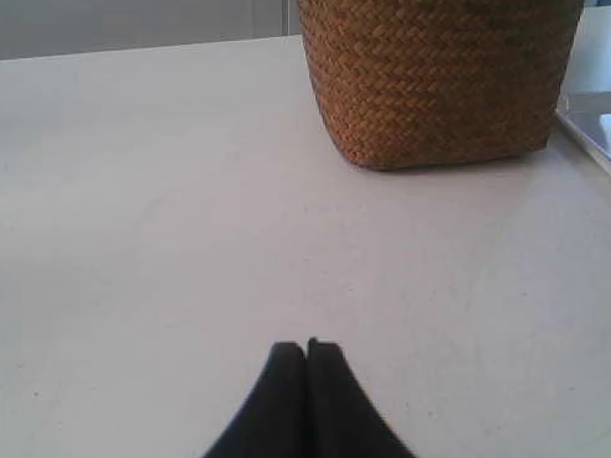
- what's the real distance pixel <338, 207> to the straw basket at <435, 55>
A rough figure will do. Tell me briefly.
- Looks like 12 cm.
